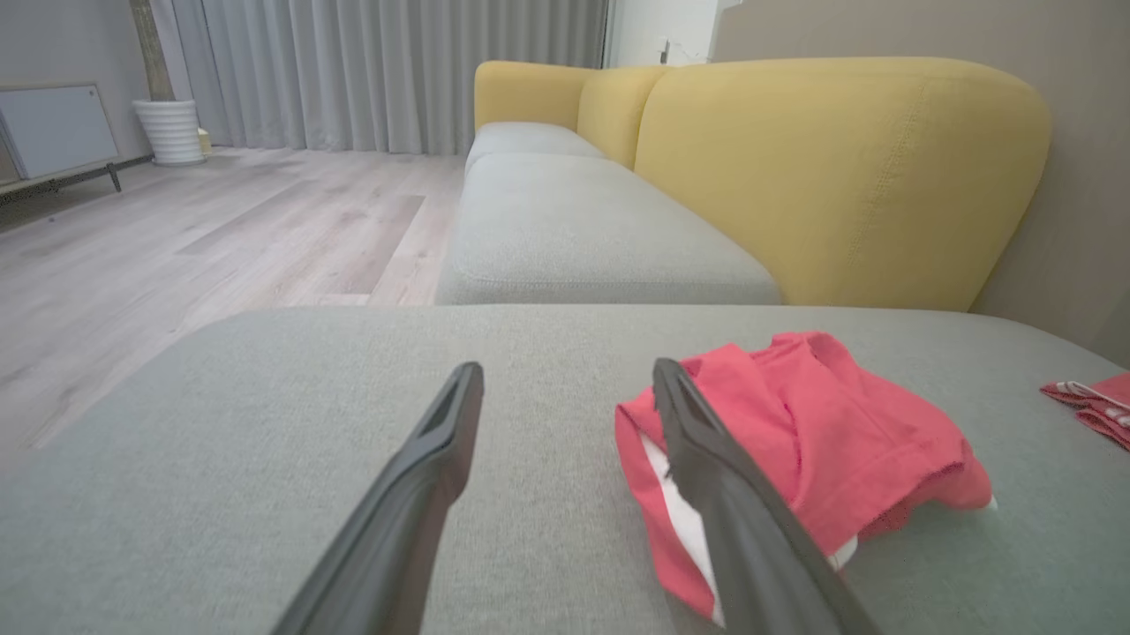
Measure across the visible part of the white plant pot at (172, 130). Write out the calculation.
True size ≈ 28.6 cm
Endpoints: (147, 135), (197, 126)
Size in the image = √((197 - 147)² + (135 - 126)²) = 51 px
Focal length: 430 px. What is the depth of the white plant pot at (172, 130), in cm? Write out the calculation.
Distance from the camera = focal length × true size / size in the image = 430 × 28.6 / 51 = 241.1 cm
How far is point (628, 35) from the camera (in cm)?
266.2
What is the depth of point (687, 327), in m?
0.442
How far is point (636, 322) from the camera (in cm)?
44.8
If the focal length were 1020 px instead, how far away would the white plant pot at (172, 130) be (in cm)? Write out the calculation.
Distance from the camera = focal length × true size / size in the image = 1020 × 28.6 / 51 = 572.0 cm
